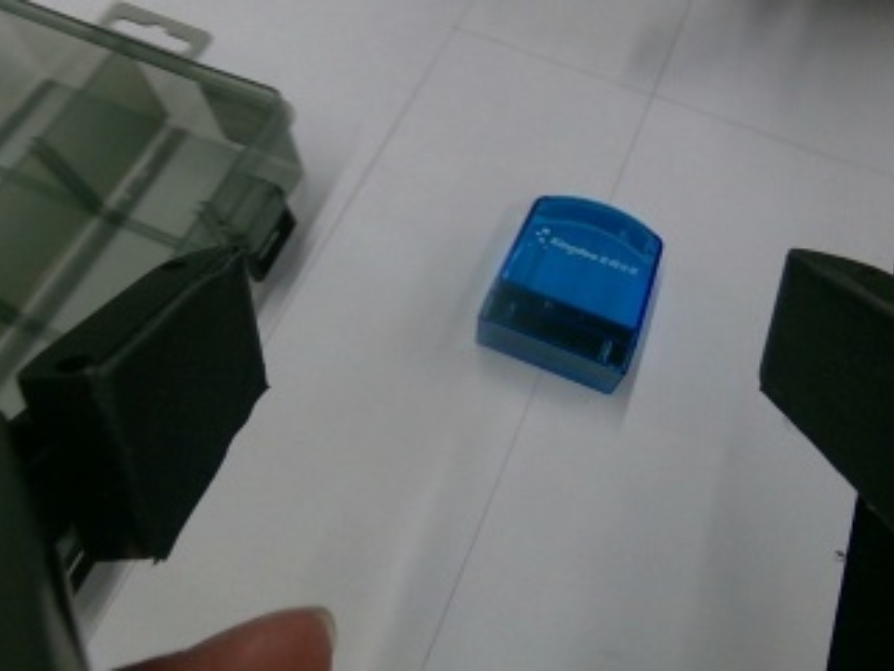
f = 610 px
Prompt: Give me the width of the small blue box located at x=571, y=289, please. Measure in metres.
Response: 0.049 metres.

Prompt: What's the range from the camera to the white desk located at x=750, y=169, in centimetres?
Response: 24.7 centimetres.

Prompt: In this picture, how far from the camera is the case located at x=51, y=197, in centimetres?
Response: 20.6 centimetres.

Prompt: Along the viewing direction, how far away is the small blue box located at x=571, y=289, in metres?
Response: 0.200 metres.

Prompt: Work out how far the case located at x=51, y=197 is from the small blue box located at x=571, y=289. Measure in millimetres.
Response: 180 millimetres.

